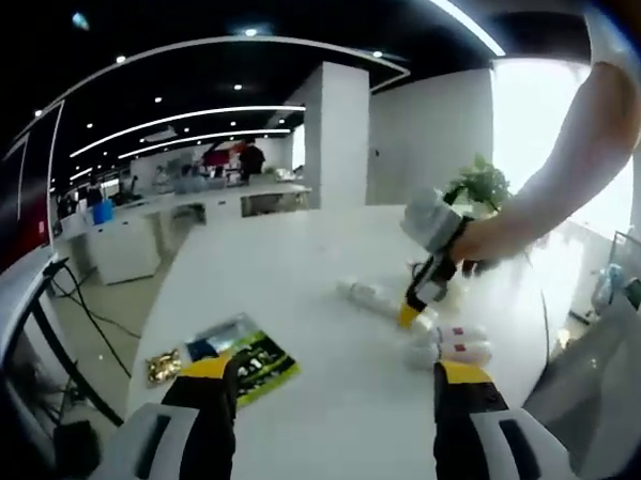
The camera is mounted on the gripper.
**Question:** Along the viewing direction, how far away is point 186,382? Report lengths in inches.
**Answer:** 2.9 in

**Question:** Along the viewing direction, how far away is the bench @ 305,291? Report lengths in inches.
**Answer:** 16.7 in

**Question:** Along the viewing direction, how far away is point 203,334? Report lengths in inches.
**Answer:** 11.8 in

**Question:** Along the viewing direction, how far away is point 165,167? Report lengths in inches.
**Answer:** 170.7 in

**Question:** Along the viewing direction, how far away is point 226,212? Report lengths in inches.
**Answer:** 88.6 in

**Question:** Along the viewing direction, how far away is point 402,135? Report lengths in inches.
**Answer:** 113.1 in

